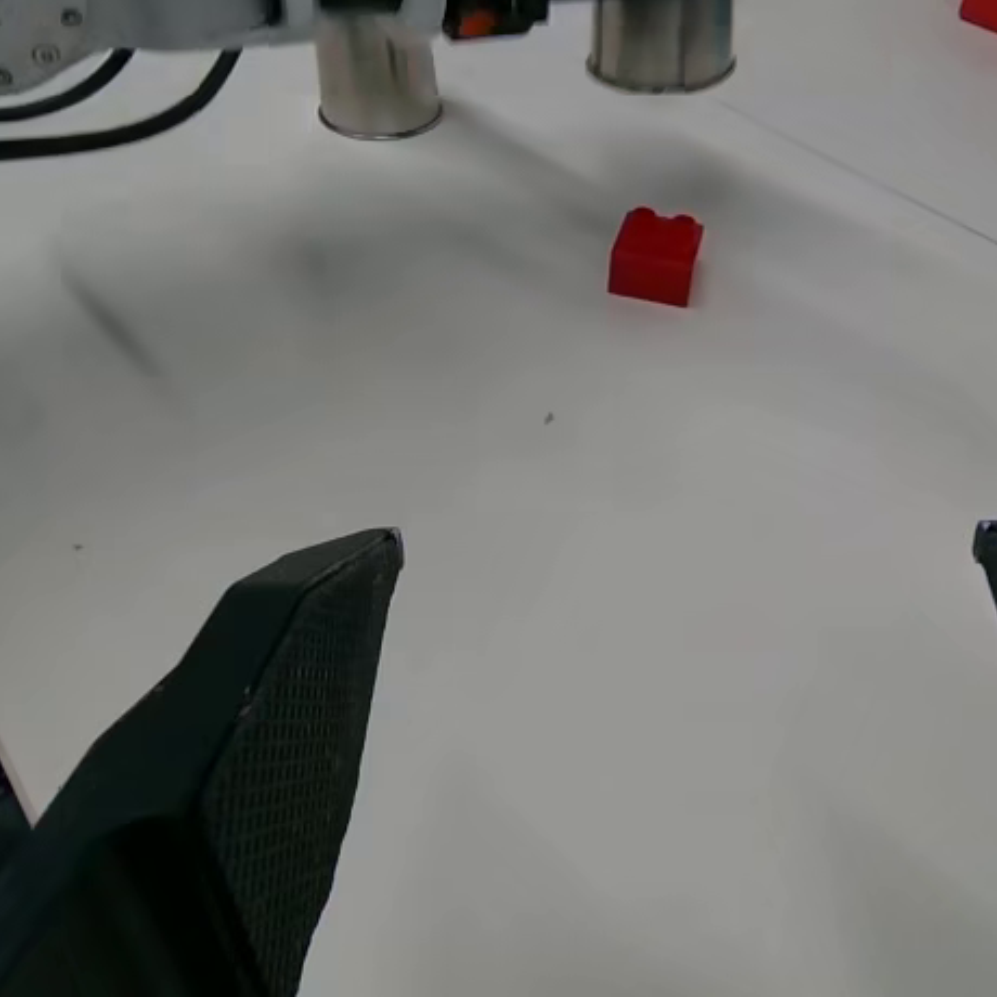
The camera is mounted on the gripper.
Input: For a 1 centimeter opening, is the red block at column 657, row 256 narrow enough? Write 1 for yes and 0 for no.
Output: 0
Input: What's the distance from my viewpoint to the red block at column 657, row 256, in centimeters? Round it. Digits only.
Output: 31
